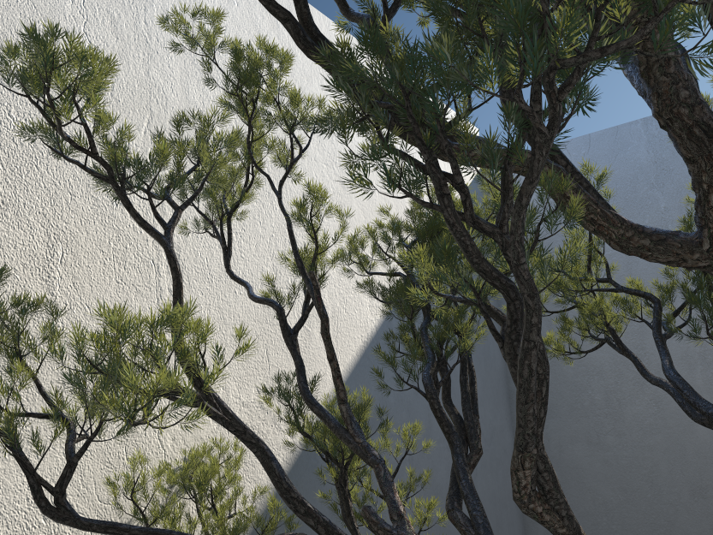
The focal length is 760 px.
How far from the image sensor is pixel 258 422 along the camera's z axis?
2651 mm

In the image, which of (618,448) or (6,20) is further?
(618,448)

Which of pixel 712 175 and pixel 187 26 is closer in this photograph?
pixel 712 175

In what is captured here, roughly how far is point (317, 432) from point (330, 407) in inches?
10.8

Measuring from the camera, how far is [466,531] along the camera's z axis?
66.8 inches

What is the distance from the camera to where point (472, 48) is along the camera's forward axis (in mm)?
1210

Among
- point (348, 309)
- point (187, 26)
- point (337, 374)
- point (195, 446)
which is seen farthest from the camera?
point (348, 309)

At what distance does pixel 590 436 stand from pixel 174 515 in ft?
9.95

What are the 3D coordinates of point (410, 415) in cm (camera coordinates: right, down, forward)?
(26, 70, 355)

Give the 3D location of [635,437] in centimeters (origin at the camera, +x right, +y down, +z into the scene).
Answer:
(156, 95, 414)

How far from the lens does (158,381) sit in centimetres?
105

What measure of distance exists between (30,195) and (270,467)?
45.5 inches

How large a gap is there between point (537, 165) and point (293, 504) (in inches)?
31.0

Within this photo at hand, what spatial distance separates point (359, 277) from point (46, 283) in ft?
5.21

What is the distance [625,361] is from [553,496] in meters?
3.27

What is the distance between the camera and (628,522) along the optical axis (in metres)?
4.08

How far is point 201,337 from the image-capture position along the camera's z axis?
132 cm

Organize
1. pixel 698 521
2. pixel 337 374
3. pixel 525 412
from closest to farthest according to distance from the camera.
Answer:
pixel 525 412 < pixel 337 374 < pixel 698 521

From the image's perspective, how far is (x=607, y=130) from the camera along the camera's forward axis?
4522 mm

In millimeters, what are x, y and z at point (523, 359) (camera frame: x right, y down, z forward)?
(226, 125, 1015)

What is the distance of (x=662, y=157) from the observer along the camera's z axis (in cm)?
432

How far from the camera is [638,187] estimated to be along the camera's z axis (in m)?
4.36

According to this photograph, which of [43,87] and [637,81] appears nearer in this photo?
[43,87]
